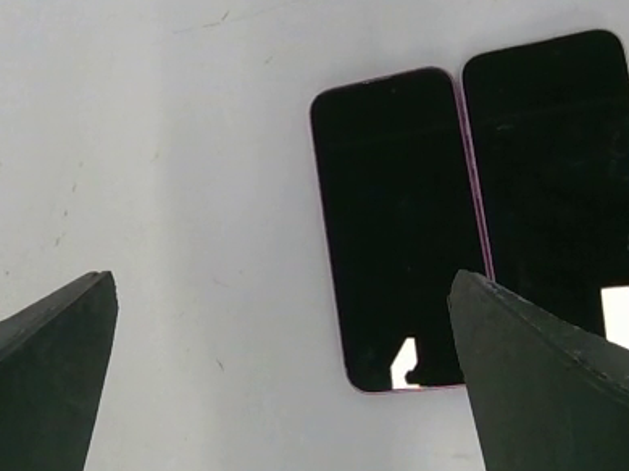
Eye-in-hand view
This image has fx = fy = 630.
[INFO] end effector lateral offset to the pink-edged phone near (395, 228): right 2.0 inches
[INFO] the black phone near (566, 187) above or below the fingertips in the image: above
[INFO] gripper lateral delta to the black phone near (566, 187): right 4.8 inches
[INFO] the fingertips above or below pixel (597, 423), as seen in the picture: above
